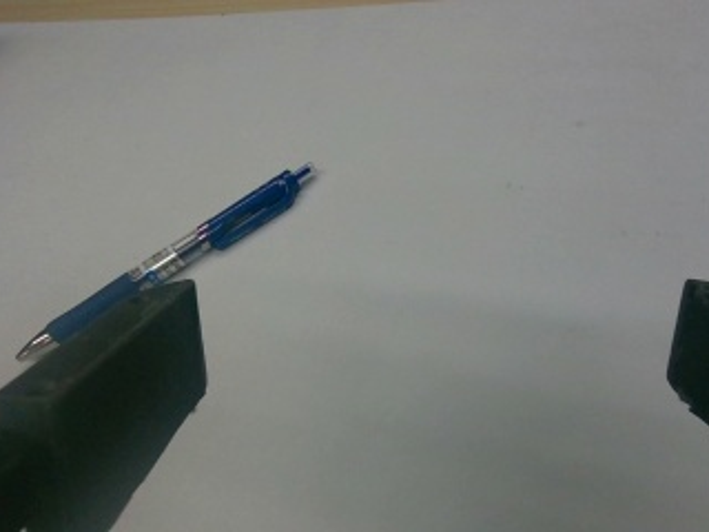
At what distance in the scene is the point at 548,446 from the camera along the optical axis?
0.474 feet

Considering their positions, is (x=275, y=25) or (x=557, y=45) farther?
(x=275, y=25)

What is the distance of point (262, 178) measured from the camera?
0.249 meters

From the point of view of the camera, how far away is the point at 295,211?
229 mm

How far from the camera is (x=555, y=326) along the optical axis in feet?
0.546

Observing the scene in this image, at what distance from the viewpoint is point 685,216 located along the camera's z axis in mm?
180

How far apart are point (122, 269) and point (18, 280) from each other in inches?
2.23

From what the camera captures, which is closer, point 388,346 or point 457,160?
point 388,346

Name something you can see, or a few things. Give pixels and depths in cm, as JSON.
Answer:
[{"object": "pen", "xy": [198, 238], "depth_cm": 22.0}]

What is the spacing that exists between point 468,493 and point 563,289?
80 millimetres

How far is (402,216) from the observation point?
212mm

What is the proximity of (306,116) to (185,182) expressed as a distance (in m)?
0.075

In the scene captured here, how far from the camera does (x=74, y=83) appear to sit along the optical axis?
1.180ft

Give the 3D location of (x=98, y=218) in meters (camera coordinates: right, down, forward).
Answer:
(-0.133, -0.025, 0.260)

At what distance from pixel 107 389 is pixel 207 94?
0.280 m

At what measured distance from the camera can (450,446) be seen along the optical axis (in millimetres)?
152

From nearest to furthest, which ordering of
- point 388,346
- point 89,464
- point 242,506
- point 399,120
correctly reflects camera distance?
point 89,464
point 242,506
point 388,346
point 399,120

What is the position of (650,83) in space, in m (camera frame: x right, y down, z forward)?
(0.146, -0.091, 0.226)
